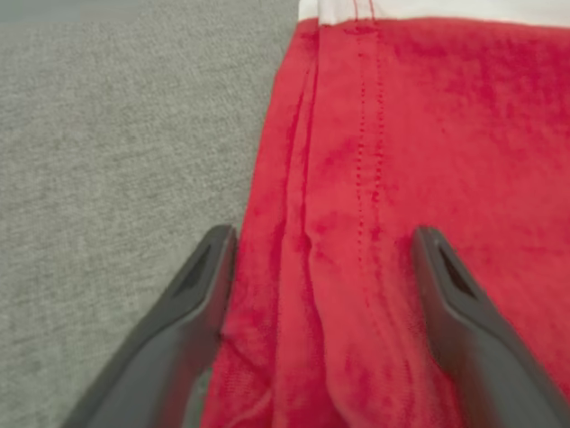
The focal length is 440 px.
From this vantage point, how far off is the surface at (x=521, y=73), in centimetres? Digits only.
12.5

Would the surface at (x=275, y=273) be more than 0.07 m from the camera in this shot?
Yes

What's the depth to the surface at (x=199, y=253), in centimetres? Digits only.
9.2

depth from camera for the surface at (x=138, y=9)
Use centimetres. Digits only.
16.6

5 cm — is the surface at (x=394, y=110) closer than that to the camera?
No

